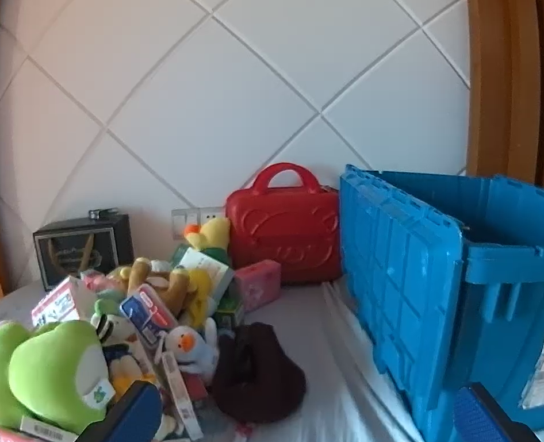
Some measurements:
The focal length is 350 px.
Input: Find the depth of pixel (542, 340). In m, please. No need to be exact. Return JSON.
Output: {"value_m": 0.28}
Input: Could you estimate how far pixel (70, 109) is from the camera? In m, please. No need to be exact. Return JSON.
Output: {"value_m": 0.92}
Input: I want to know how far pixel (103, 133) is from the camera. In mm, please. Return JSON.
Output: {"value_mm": 939}
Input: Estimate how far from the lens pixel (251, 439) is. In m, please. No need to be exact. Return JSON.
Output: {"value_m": 0.40}
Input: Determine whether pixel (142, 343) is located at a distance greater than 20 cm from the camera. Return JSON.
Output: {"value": true}
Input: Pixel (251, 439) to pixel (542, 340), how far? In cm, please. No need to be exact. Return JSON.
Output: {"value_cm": 38}
